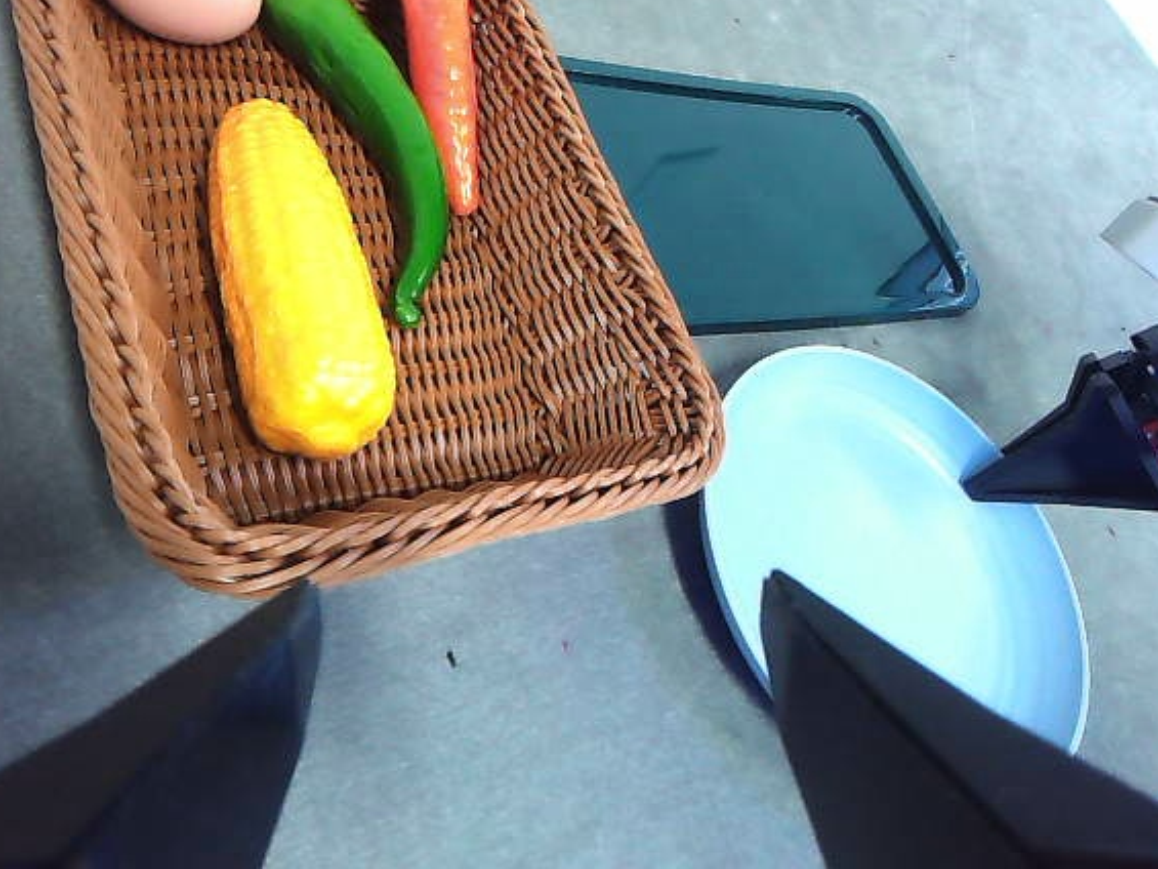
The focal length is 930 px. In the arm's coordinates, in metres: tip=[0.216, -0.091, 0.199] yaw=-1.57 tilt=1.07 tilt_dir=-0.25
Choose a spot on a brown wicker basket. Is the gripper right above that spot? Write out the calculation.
Brown wicker basket: at (490, 523)
Spot straight below the gripper: (274, 867)
Gap right in the image ≈ 0.034 m
Gap up in the image ≈ 0.078 m
Image right, in the arm's axes = (cos(yaw), sin(yaw)) = (cos(-1.57), sin(-1.57)) = (0.001, -1.000)
Image up, in the arm's axes = (-sin(yaw), cos(yaw)) = (1.000, 0.001)
Move = gap right · image right + gap up · image up = 0.034 · (0.001, -1.000) + 0.078 · (1.000, 0.001) = (0.078, -0.034) m
New position = tip + move = (0.216, -0.091) + (0.078, -0.034) = (0.294, -0.125) m
Length of the move = √(0.078² + (-0.034)²) = 0.085 m
Lined up (within 0.02 m)? 0.085 ≥ 0.02, so no
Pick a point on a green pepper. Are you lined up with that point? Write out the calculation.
Green pepper: at (367, 91)
Spot straight below the gripper: (274, 867)
Gap right in the image ≈ -0.020 m (as if seen from straight overhead; perspective puts the point's pixel right of the landing spot)
Gap up in the image ≈ 0.273 m
Image right, in the arm's axes = (cos(yaw), sin(yaw)) = (cos(-1.57), sin(-1.57)) = (0.001, -1.000)
Image up, in the arm's axes = (-sin(yaw), cos(yaw)) = (1.000, 0.001)
Move = gap right · image right + gap up · image up = -0.020 · (0.001, -1.000) + 0.273 · (1.000, 0.001) = (0.273, 0.020) m
New position = tip + move = (0.216, -0.091) + (0.273, 0.020) = (0.489, -0.071) m
Length of the move = √(0.273² + 0.020²) = 0.274 m
Lined up (within 0.02 m)? 0.274 ≥ 0.02, so no
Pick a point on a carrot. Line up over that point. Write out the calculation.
Carrot: at (437, 29)
Spot straight below the gripper: (274, 867)
Gap right in the image ≈ 0.001 m
Gap up in the image ≈ 0.302 m
Image right, in the arm's axes = (cos(yaw), sin(yaw)) = (cos(-1.57), sin(-1.57)) = (0.001, -1.000)
Image up, in the arm's axes = (-sin(yaw), cos(yaw)) = (1.000, 0.001)
Move = gap right · image right + gap up · image up = 0.001 · (0.001, -1.000) + 0.302 · (1.000, 0.001) = (0.302, -0.001) m
New position = tip + move = (0.216, -0.091) + (0.302, -0.001) = (0.518, -0.092) m
Length of the move = √(0.302² + (-0.001)²) = 0.302 m
Already lined up (within 0.02 m)? 0.302 ≥ 0.02, so no
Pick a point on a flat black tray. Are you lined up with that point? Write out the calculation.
Flat black tray: at (755, 193)
Spot straight below the gripper: (274, 867)
Gap right in the image ≈ 0.203 m
Gap up in the image ≈ 0.350 m
Image right, in the arm's axes = (cos(yaw), sin(yaw)) = (cos(-1.57), sin(-1.57)) = (0.001, -1.000)
Image up, in the arm's axes = (-sin(yaw), cos(yaw)) = (1.000, 0.001)
Move = gap right · image right + gap up · image up = 0.203 · (0.001, -1.000) + 0.350 · (1.000, 0.001) = (0.350, -0.203) m
New position = tip + move = (0.216, -0.091) + (0.350, -0.203) = (0.566, -0.294) m
Length of the move = √(0.350² + (-0.203)²) = 0.405 m
Lined up (within 0.02 m)? 0.405 ≥ 0.02, so no
